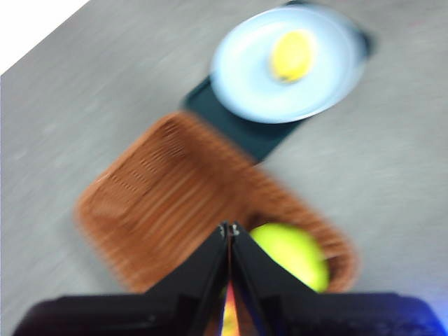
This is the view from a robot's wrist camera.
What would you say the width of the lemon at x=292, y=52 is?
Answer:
It's about 2.3 in across.
